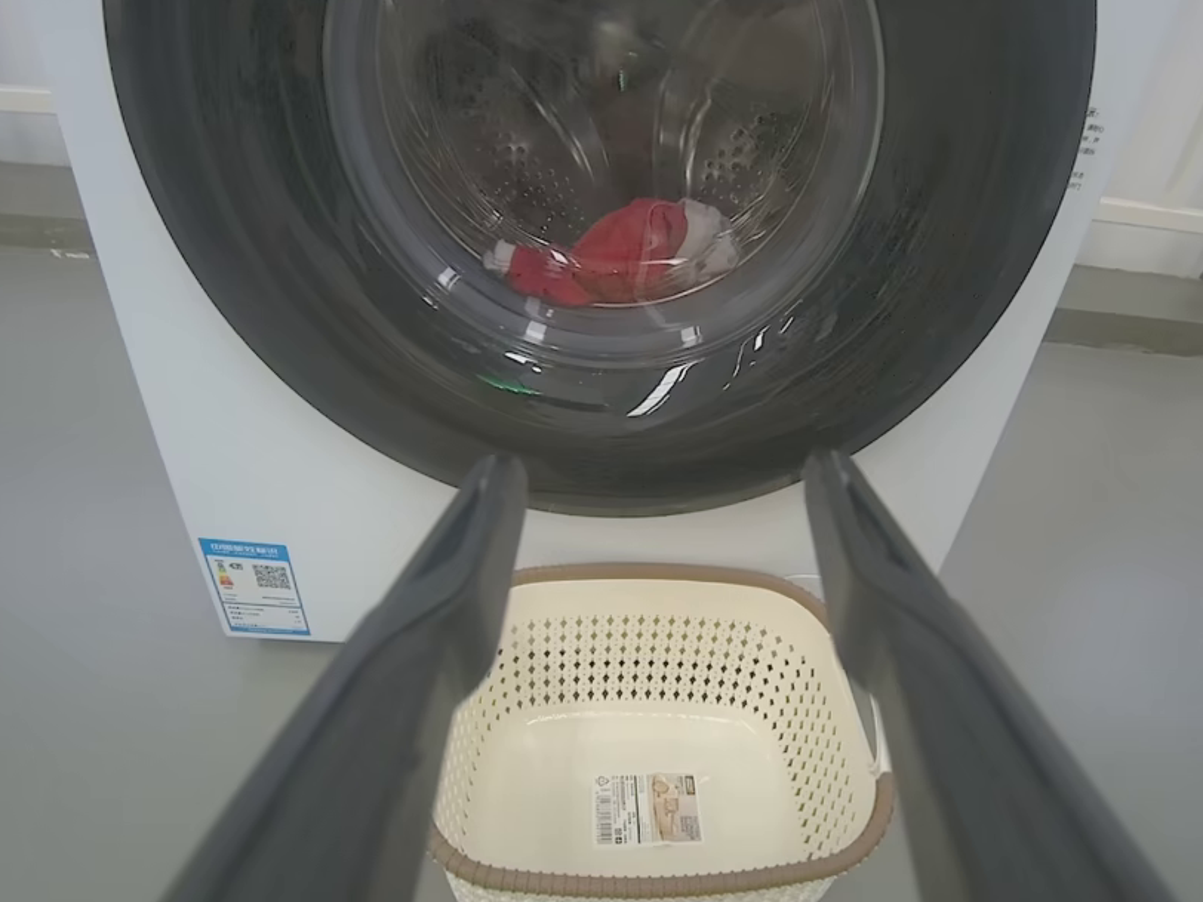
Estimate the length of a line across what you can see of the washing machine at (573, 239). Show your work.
Actual size ≈ 56.6 cm
Edge pixels: (95, 239), (1080, 239)
Size in the image = 1080 - 95 = 985 px
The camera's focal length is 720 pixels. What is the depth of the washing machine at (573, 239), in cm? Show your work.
Depth = focal length · actual size / size in the image = 720 · 56.6 / 985 = 41.4 cm
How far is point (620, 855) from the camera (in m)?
0.471
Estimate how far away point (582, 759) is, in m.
0.528
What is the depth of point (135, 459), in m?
0.767
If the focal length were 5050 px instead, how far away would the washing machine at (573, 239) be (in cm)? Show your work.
Depth = focal length · actual size / size in the image = 5050 · 56.6 / 985 = 290.2 cm
